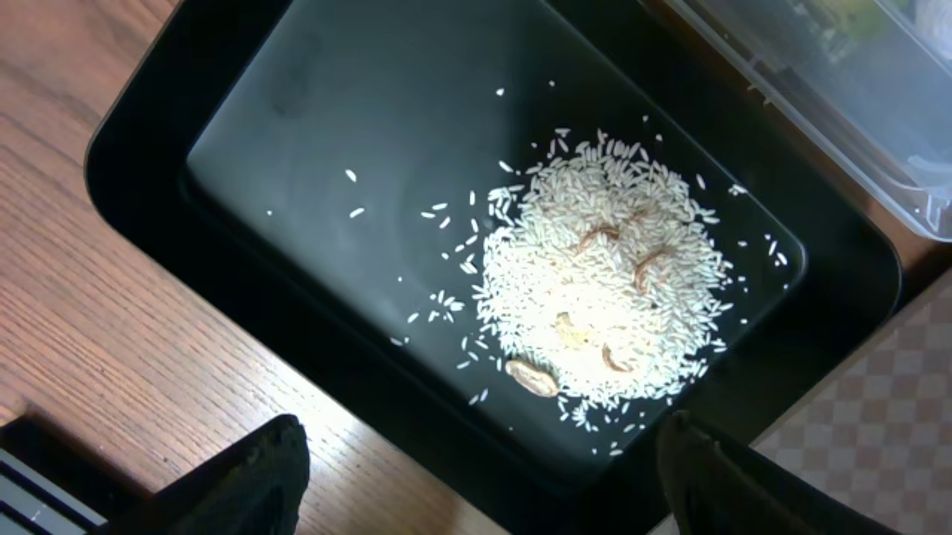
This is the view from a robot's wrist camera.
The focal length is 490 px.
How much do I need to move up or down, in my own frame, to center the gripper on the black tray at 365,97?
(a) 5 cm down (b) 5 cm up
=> (b) 5 cm up
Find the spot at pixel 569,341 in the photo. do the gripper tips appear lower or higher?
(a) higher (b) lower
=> (b) lower
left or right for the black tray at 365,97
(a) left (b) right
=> (a) left
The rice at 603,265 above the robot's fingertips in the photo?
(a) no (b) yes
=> (b) yes
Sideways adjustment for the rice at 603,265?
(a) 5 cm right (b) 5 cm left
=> (a) 5 cm right
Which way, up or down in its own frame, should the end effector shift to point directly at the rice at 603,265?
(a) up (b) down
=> (b) down
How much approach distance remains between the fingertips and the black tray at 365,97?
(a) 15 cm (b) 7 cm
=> (a) 15 cm
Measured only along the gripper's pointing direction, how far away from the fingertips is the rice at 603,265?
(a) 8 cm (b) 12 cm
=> (b) 12 cm
